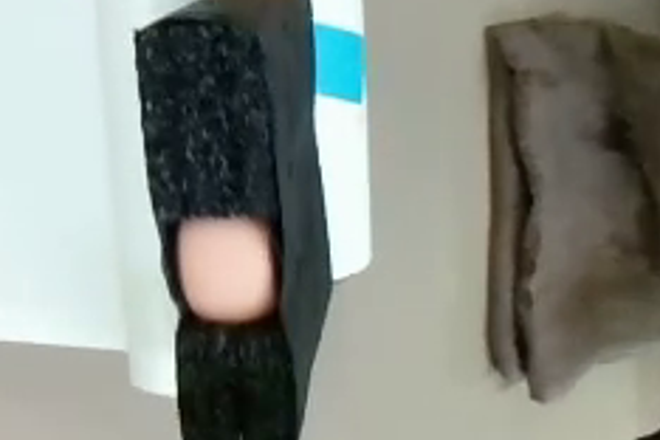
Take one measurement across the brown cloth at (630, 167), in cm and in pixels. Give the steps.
True span ~ 14.3 cm
Edge pixels: (629, 31), (632, 350)
Span in the image = sqrt((632 - 629)**2 + (350 - 31)**2) = 319 px
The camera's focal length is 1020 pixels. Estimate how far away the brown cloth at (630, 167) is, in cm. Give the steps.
Distance from the camera = focal length * true span / span in the image = 1020 * 14.3 / 319 = 45.7 cm
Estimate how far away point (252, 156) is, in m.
0.156
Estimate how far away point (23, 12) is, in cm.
23.2
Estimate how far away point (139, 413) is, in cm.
33.5
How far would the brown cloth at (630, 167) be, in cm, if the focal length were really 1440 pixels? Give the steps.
Distance from the camera = focal length * true span / span in the image = 1440 * 14.3 / 319 = 64.6 cm
